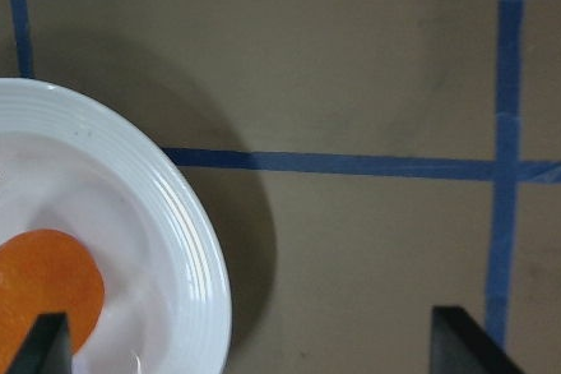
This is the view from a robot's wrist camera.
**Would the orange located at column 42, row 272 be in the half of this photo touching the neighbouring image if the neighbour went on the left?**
yes

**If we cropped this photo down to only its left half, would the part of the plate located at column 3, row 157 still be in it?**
yes

